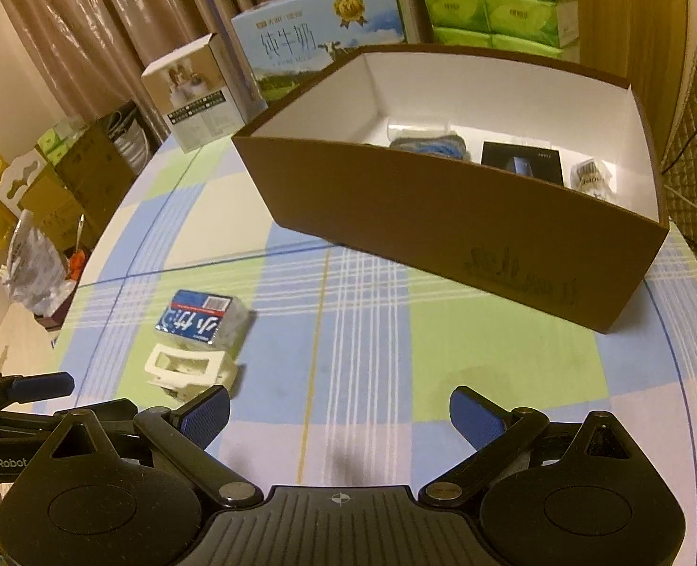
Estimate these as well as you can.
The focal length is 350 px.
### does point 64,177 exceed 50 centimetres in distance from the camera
yes

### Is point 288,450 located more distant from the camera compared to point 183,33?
no

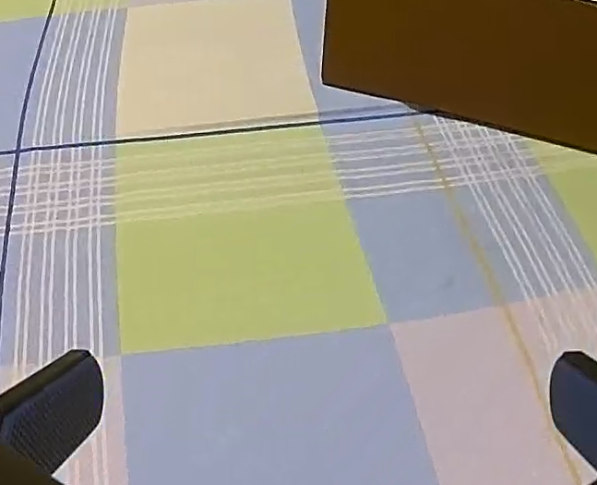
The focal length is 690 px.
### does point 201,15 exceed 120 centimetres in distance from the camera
no

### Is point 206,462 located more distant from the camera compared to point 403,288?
no

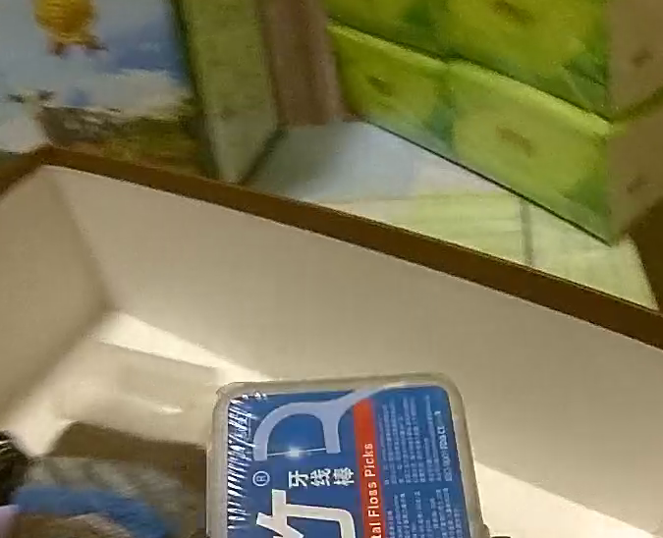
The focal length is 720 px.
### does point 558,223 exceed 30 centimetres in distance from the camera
yes

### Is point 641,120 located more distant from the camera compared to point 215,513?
yes

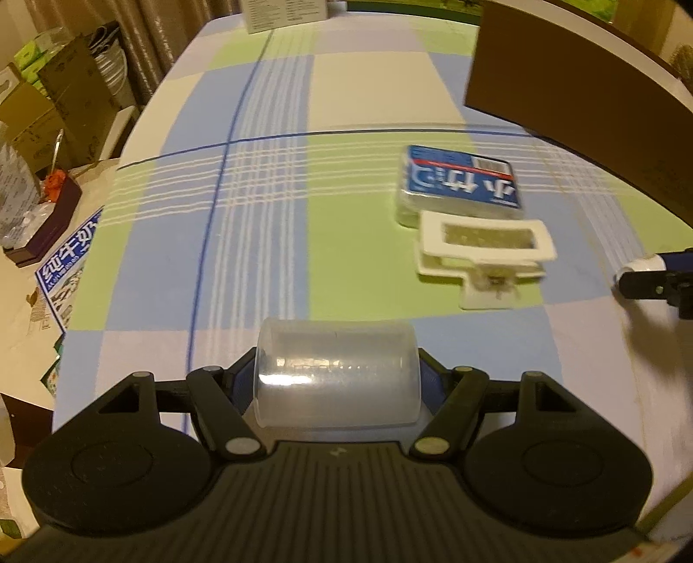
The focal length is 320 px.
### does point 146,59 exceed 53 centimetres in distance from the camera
yes

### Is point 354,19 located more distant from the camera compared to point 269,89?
yes

